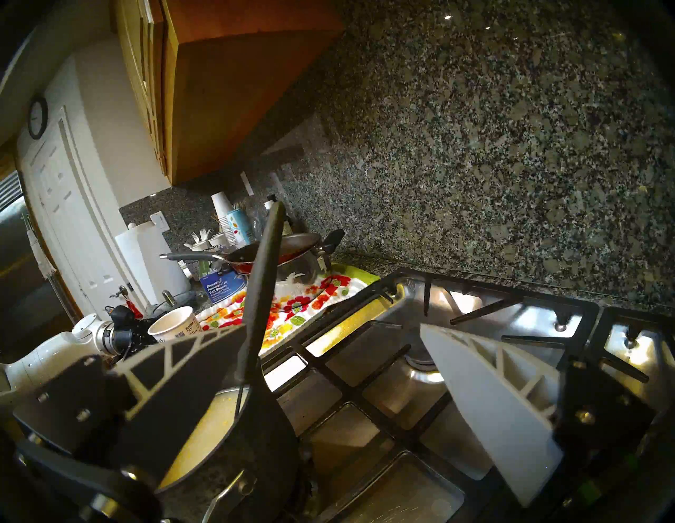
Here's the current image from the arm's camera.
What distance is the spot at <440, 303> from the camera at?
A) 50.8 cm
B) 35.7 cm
B
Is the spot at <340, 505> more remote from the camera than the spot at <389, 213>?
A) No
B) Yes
A
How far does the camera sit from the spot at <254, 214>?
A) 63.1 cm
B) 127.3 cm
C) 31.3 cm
B
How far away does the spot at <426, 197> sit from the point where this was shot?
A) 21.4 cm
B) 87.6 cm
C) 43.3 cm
C
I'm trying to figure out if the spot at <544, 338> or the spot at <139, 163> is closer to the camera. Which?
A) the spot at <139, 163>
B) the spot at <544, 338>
B
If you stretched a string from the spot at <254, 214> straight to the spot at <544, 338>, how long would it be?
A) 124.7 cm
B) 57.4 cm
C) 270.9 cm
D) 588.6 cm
A
